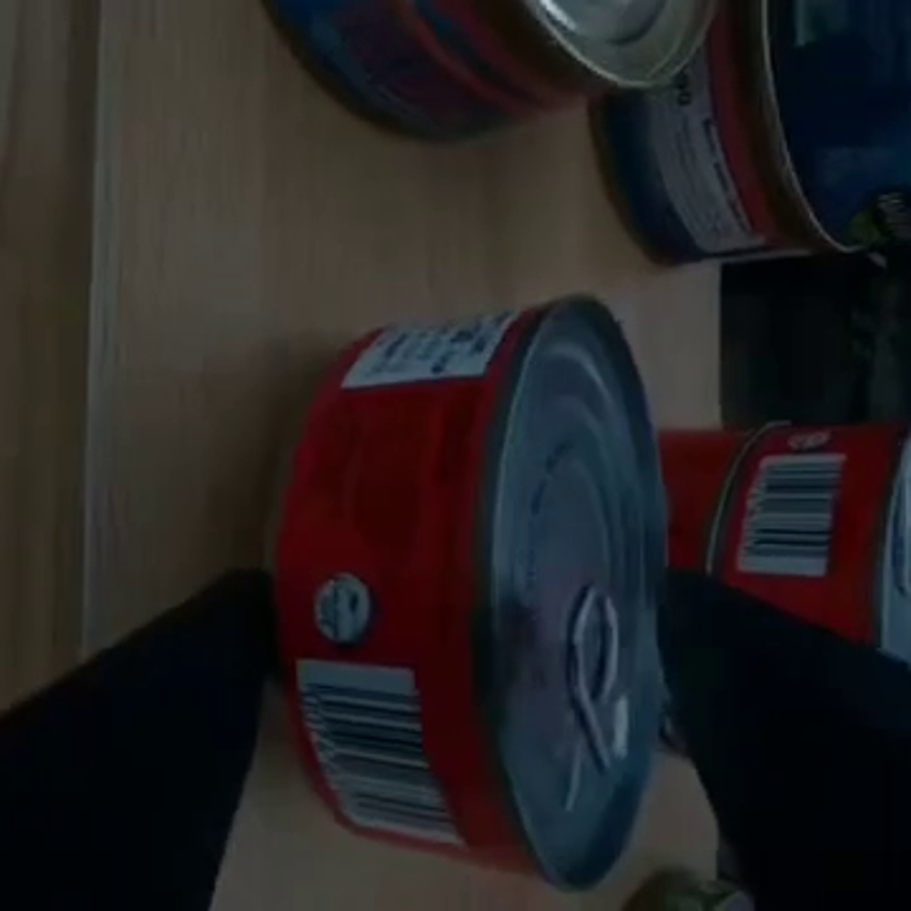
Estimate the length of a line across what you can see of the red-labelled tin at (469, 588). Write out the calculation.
Real size ≈ 7.2 cm
Edges: (469, 320), (469, 854)
Size in pixels = 854 - 320 = 534 px
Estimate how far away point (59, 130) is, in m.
0.26
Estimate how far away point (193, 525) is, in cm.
12.6
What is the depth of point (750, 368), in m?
2.47
